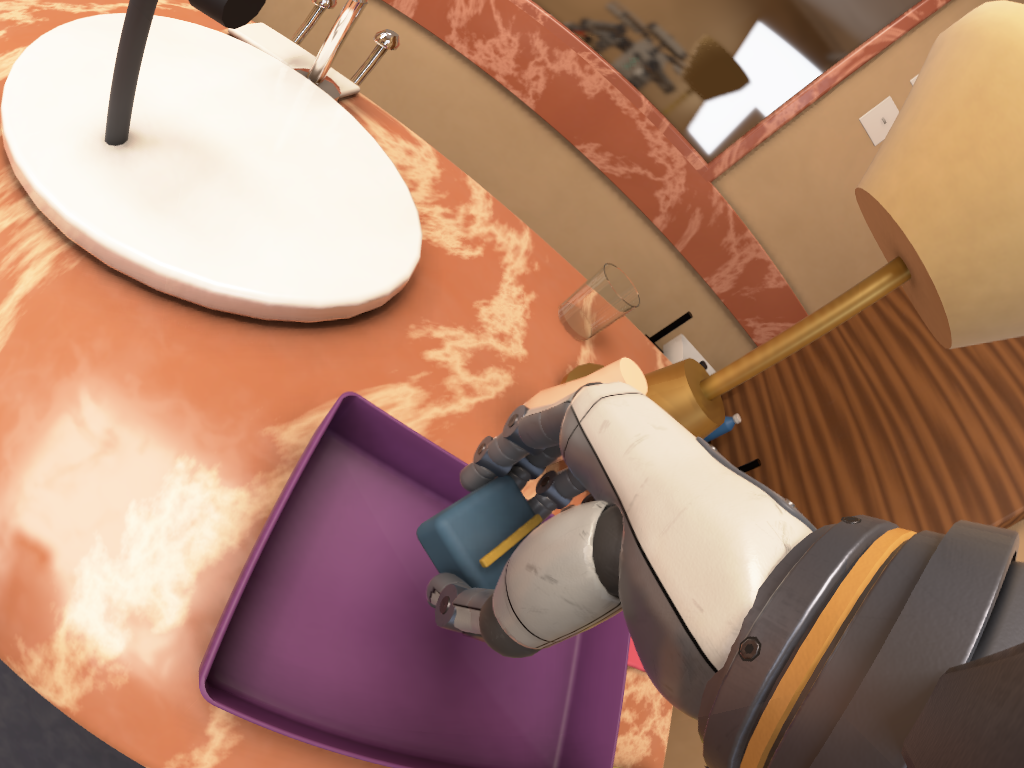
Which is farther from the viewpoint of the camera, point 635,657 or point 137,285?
point 635,657

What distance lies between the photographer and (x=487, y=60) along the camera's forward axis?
1021 mm

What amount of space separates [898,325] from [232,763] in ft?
5.17

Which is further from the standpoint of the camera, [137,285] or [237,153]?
[237,153]

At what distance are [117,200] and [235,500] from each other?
0.24m

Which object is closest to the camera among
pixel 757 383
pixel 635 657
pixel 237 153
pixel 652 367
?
pixel 237 153

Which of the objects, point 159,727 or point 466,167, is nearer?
point 159,727

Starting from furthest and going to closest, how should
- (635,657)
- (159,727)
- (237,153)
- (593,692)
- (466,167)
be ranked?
(466,167), (635,657), (237,153), (593,692), (159,727)

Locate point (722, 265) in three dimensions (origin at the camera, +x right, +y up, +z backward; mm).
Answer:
(658, 370, -1261)

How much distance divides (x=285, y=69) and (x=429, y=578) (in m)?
0.60

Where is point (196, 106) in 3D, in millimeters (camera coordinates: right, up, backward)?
(-314, 276, -307)

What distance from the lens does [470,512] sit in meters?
0.18

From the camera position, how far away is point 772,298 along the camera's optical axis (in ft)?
4.19

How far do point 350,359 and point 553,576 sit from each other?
298 millimetres

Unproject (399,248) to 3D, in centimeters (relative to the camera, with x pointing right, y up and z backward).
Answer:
(-10.6, 12.8, -40.0)

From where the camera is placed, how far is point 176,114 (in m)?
0.29

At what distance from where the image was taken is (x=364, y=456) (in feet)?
1.03

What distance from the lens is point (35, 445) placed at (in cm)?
15.8

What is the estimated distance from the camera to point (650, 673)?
0.240 feet

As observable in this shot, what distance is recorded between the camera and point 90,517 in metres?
0.17

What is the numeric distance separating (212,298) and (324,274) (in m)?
0.09

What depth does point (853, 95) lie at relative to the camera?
795mm

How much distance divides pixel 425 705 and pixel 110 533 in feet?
0.75
